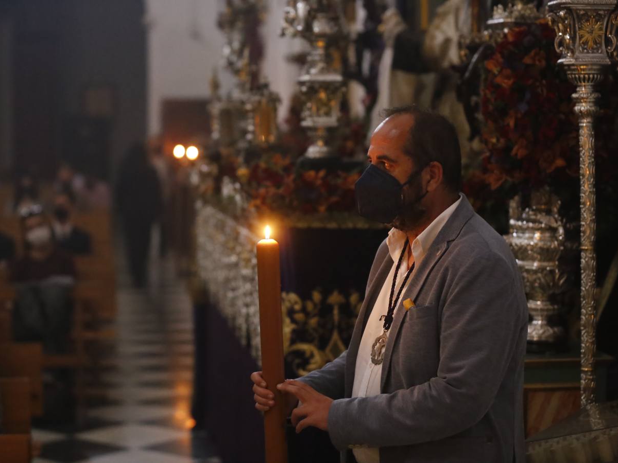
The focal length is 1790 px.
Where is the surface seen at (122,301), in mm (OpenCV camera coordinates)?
(-2434, 912, 23423)

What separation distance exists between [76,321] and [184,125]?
22.2 meters

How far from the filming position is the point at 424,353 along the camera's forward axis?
3868 mm

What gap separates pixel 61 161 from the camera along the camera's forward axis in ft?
129

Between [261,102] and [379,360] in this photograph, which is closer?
[379,360]

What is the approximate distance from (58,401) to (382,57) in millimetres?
4856

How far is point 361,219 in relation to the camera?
7319 millimetres

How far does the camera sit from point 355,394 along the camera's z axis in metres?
4.22

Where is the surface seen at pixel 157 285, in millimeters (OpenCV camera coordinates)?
(-2218, 787, 26209)

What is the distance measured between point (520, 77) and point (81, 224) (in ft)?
57.7

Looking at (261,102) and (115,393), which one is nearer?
(261,102)

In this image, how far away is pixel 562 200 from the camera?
624 cm

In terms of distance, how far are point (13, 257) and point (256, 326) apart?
855 cm

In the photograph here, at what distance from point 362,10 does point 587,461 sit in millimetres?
8863

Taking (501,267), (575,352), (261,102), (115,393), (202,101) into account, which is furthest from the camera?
(202,101)

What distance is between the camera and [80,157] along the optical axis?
3946cm

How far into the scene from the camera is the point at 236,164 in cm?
1018

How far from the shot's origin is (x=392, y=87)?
30.4 ft

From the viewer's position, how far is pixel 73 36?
39.3m

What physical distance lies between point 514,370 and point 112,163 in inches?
1421

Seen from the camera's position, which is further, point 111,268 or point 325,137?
point 111,268

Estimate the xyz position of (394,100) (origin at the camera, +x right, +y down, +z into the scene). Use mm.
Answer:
(440, -672, 9191)

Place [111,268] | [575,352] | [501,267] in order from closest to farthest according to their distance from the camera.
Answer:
[501,267] < [575,352] < [111,268]
